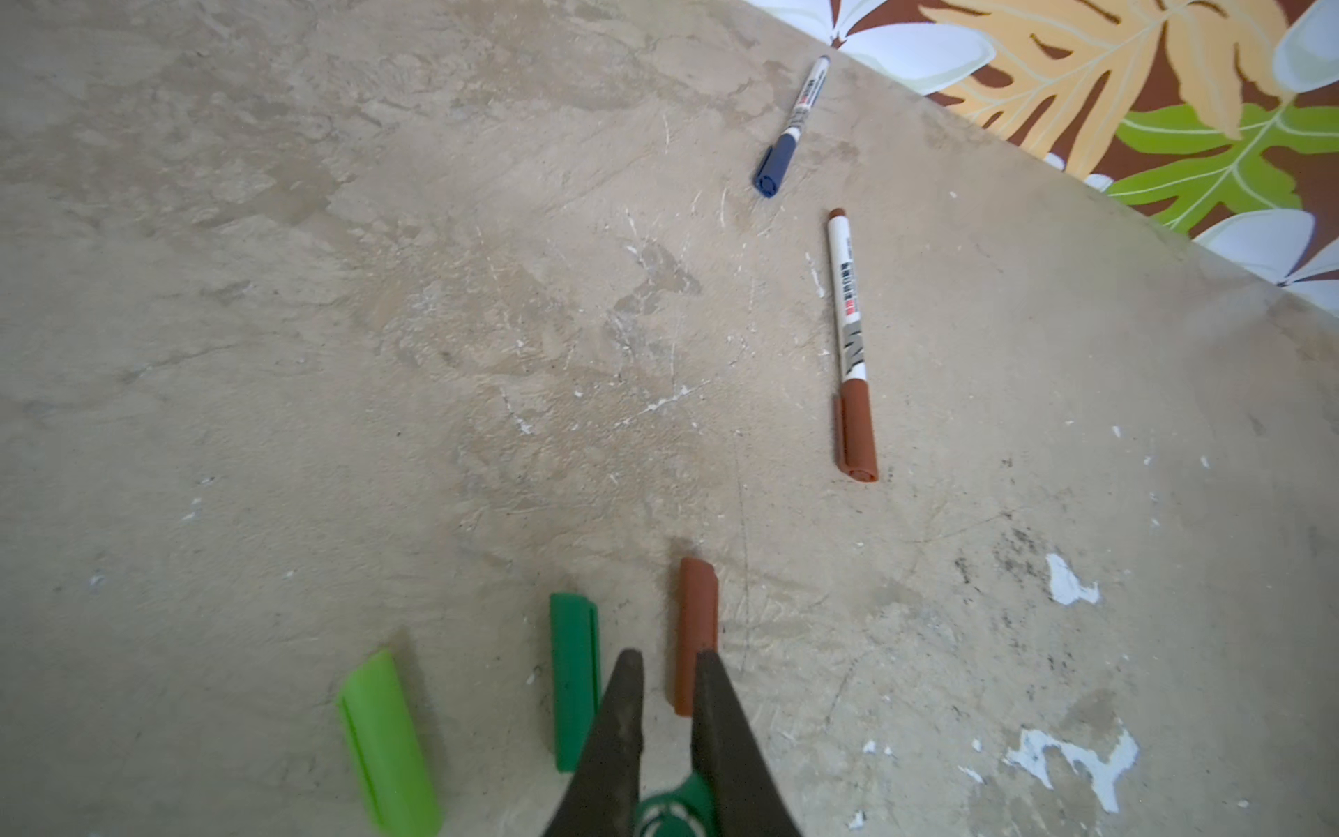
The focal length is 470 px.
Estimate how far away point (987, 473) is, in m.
0.222
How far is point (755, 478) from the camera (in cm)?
18.3
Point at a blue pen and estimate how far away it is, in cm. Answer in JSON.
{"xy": [778, 155], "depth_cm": 25.1}
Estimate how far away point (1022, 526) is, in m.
0.216
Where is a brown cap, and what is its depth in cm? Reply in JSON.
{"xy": [858, 460], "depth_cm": 19.0}
